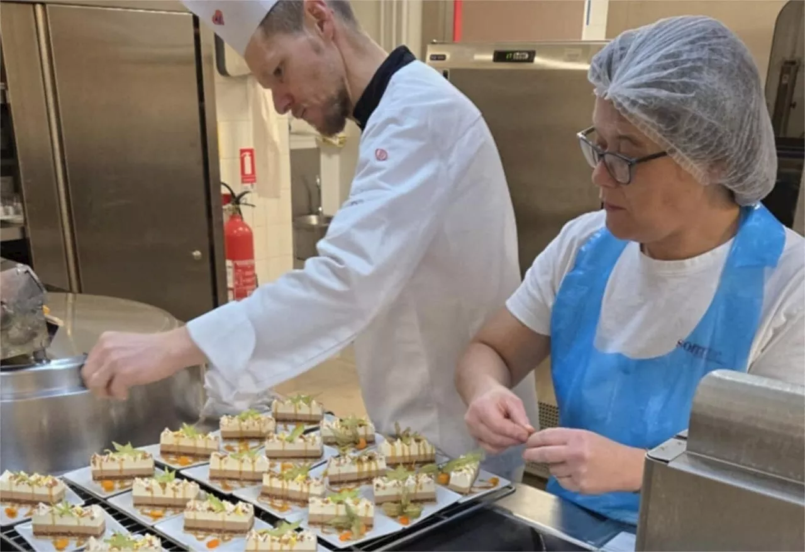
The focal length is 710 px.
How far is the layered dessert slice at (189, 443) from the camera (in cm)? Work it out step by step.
Edges: (160, 437), (219, 444)
Actual span ≈ 10.7 cm
Span in pixels = sqrt((219 - 160)^2 + (444 - 437)^2) = 59 px
Depth = focal length * actual span / span in pixels = 710 * 10.7 / 59 = 128.8 cm
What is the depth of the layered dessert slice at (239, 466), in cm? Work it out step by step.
Edges: (208, 463), (269, 467)
Actual span ≈ 10.2 cm
Span in pixels = sqrt((269 - 208)^2 + (467 - 463)^2) = 61 px
Depth = focal length * actual span / span in pixels = 710 * 10.2 / 61 = 118.7 cm
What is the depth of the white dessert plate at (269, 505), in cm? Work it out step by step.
Edges: (236, 489), (304, 517)
Actual span ≈ 11.6 cm
Span in pixels = sqrt((304 - 236)^2 + (517 - 489)^2) = 74 px
Depth = focal length * actual span / span in pixels = 710 * 11.6 / 74 = 111.3 cm
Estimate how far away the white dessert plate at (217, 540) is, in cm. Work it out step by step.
Edges: (157, 523), (270, 527)
Actual span ≈ 16.4 cm
Span in pixels = sqrt((270 - 157)^2 + (527 - 523)^2) = 113 px
Depth = focal length * actual span / span in pixels = 710 * 16.4 / 113 = 103.0 cm
